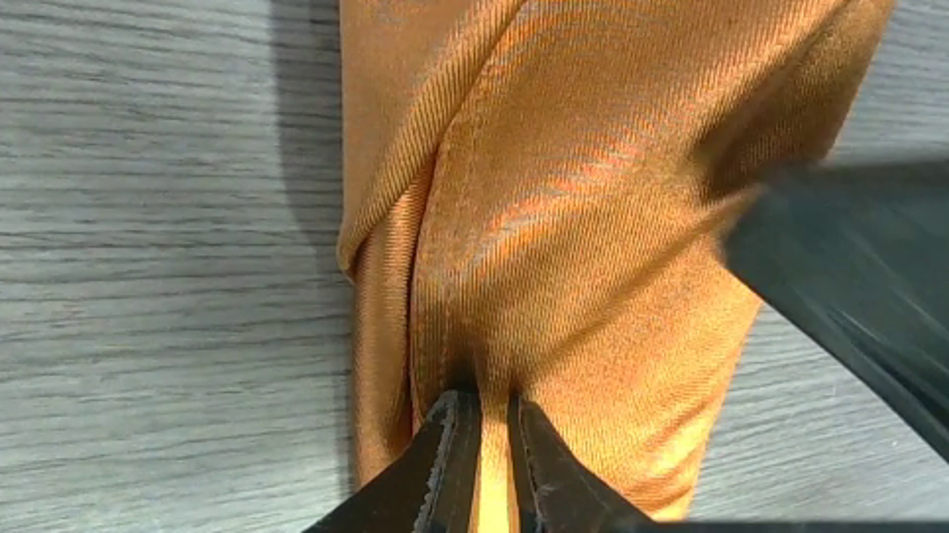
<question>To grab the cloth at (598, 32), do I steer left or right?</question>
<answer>right</answer>
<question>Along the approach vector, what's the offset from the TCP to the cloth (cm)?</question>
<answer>4.0</answer>
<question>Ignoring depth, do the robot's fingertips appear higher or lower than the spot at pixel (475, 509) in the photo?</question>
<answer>higher</answer>
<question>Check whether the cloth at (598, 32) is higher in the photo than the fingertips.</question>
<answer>yes</answer>
